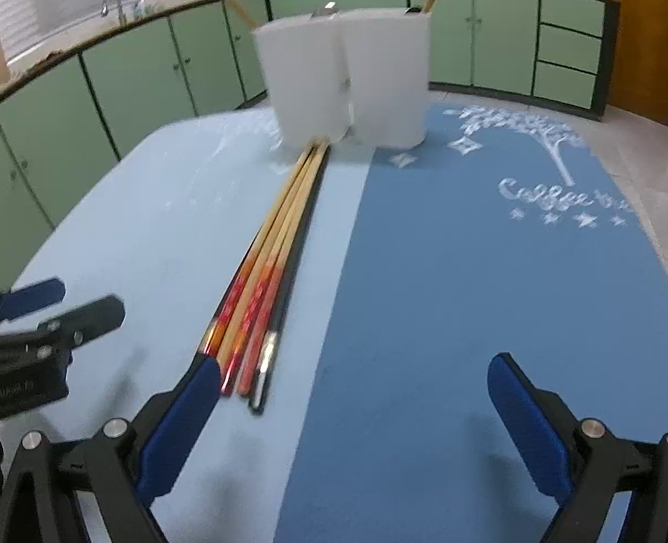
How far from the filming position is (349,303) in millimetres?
179

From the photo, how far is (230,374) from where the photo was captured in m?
0.156

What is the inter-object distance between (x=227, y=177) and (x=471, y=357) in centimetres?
25.0

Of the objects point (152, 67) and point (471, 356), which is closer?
point (471, 356)

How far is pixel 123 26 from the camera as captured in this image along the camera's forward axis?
961mm

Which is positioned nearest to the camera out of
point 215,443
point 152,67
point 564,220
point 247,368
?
point 215,443

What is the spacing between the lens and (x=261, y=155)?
31.0 centimetres

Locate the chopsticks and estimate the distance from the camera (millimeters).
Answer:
[265,257], 206 millimeters

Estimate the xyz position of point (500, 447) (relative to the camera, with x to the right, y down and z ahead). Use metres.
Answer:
(0.068, 0.074, 0.116)

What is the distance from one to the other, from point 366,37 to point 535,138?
194 millimetres

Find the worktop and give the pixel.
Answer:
(465, 319)

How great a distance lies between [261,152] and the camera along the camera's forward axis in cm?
31.4

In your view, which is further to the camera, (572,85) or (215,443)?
(572,85)

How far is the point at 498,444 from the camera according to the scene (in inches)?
4.60

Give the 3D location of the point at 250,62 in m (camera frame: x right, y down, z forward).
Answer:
(-0.537, -1.279, 1.777)

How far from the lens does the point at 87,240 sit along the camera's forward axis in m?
0.268

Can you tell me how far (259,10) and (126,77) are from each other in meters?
1.079

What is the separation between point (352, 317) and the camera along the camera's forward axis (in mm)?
173

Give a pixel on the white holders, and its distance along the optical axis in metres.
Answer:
(348, 73), 0.250 metres

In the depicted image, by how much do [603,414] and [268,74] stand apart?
1.108ft
